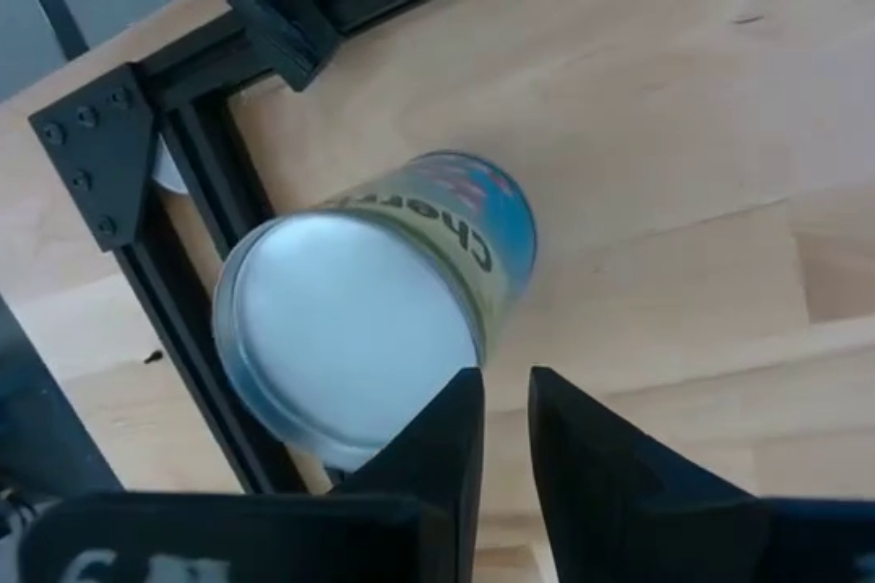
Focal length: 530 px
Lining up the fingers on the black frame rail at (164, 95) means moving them five inches left and two inches up.
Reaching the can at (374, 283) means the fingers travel one inch left, one inch up and zero inches forward.
